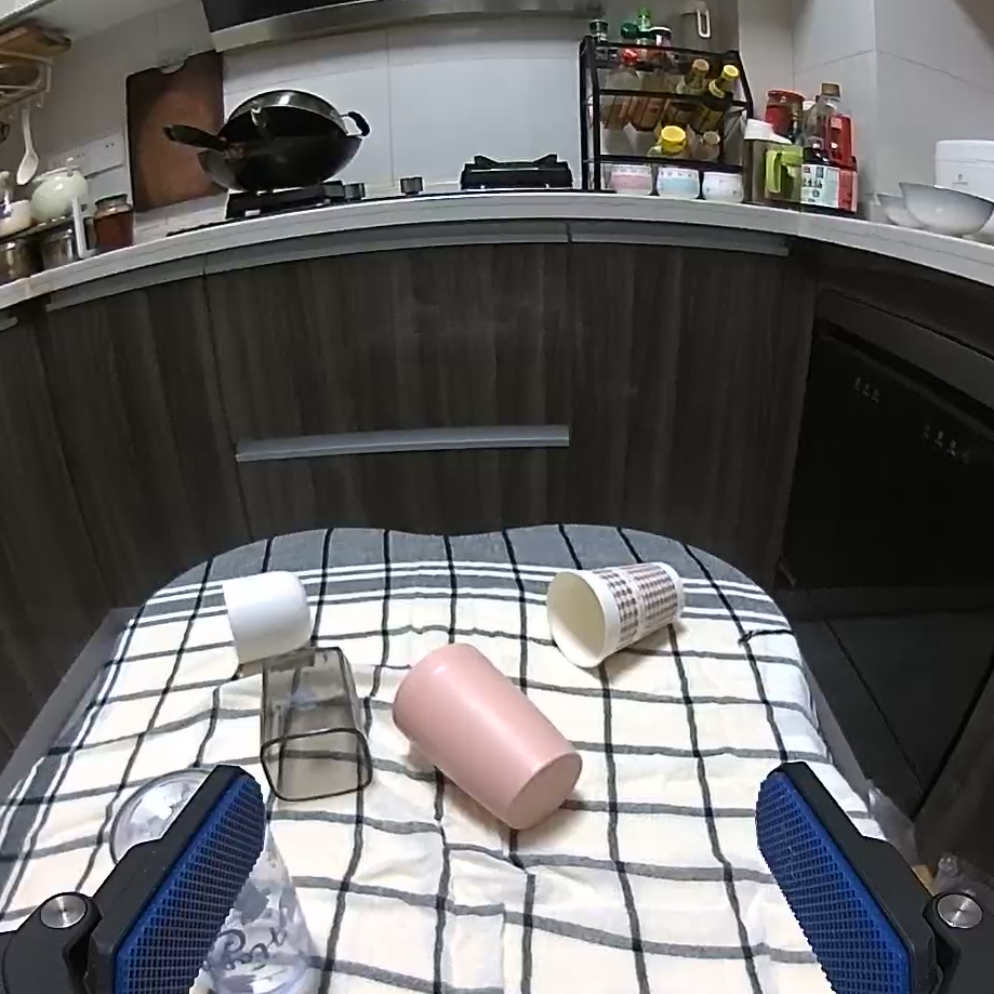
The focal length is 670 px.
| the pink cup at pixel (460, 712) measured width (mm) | 66 |
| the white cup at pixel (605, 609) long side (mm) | 107 |
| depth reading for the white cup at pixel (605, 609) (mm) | 470 |
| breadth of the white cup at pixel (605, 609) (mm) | 60 |
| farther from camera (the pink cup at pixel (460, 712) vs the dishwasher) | dishwasher |
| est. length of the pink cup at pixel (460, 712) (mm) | 121 |
